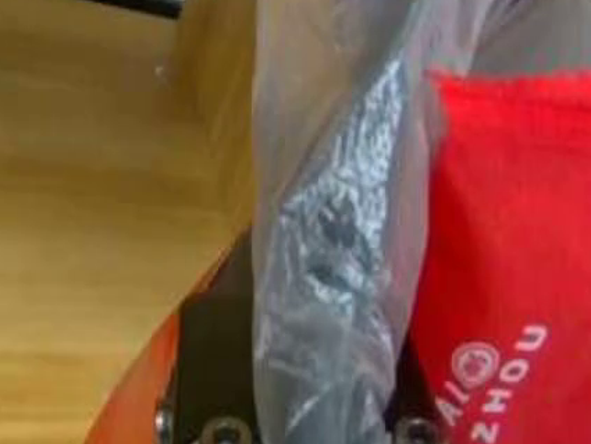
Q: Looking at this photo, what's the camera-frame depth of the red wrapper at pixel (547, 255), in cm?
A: 13.6 cm.
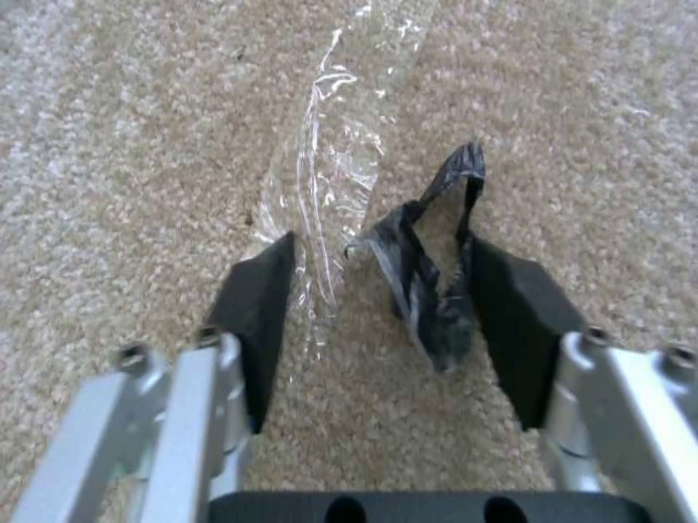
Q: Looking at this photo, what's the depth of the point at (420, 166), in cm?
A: 13.9 cm.
